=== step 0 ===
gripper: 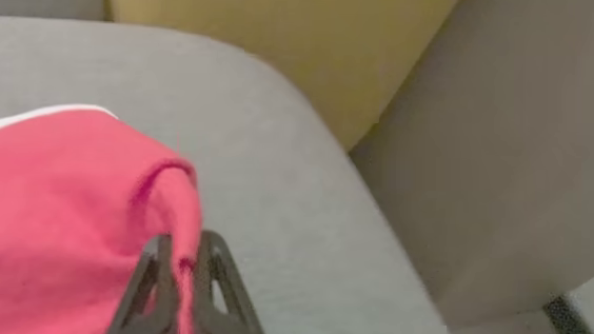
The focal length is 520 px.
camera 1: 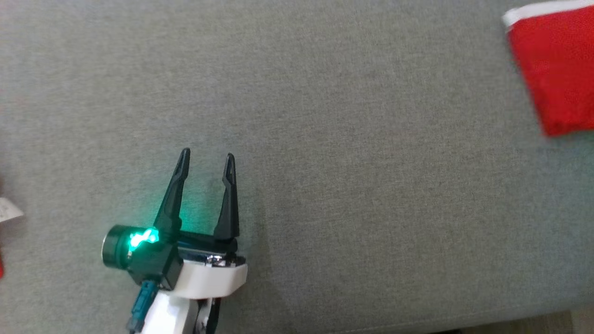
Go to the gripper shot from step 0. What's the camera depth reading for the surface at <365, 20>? Around 48.8 centimeters.
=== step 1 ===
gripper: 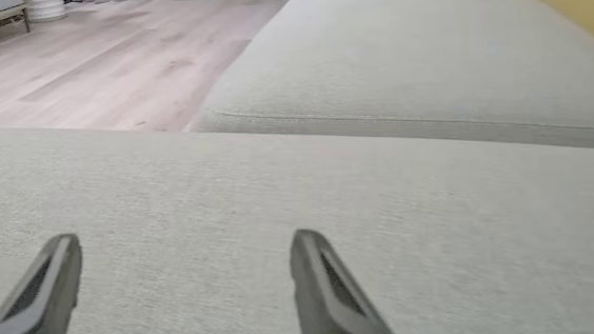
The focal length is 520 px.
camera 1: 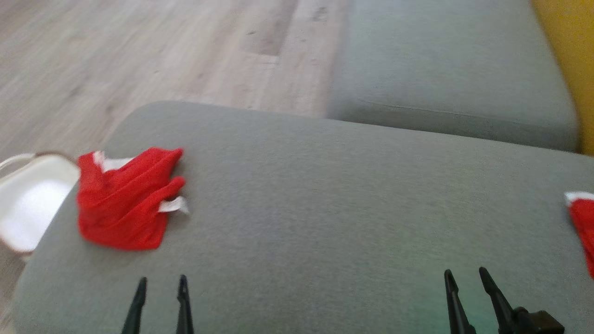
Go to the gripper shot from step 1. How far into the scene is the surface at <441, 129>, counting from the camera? It's about 62.3 centimeters away.
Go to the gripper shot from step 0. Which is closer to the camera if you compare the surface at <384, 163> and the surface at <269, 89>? The surface at <269, 89>, by the look of it.
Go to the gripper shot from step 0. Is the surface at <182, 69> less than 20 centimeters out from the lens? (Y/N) N.
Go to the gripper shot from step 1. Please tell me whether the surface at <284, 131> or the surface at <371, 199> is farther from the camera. I'd go with the surface at <284, 131>.
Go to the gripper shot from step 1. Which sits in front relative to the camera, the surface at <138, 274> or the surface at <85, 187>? The surface at <138, 274> sits closer.
